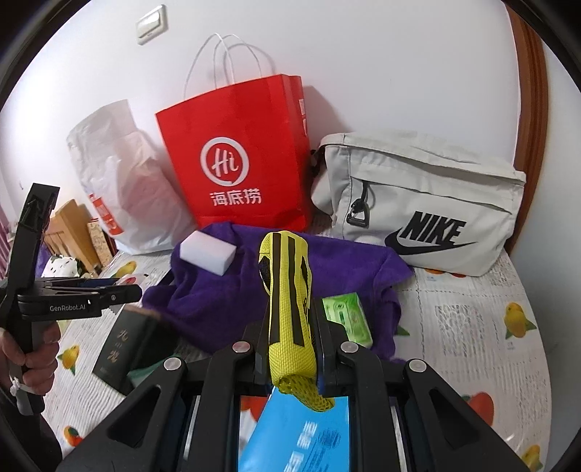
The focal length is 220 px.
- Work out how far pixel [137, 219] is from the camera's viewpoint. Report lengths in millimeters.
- About 340 mm.
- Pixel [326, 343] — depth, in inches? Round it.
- About 3 in from the camera.
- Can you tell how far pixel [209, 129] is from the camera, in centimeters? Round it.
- Depth: 29 cm.
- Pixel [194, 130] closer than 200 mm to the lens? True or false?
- false
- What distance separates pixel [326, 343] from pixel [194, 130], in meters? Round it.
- The distance is about 0.35 m.
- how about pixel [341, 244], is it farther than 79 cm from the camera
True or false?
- false
